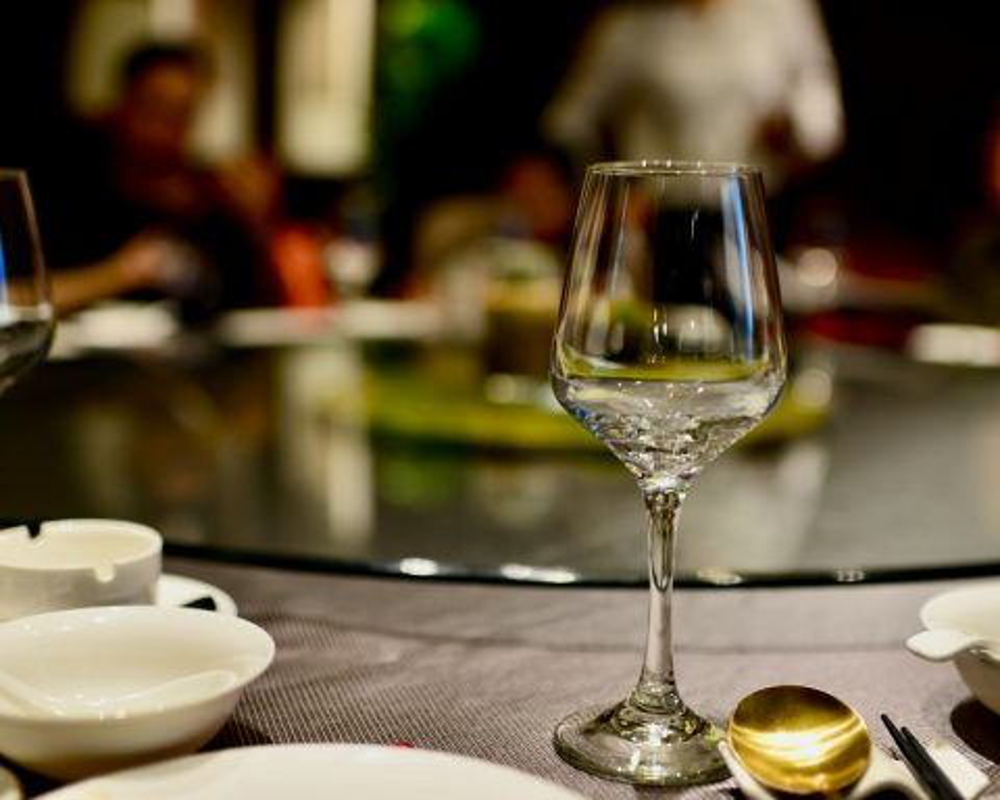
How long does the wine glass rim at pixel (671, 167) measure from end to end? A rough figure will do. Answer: 60 millimetres
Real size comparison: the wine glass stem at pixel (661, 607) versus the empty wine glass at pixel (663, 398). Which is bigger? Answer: the empty wine glass
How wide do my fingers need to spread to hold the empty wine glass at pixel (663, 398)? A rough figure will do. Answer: 75 millimetres
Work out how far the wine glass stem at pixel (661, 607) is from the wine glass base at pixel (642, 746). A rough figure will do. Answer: 49 millimetres
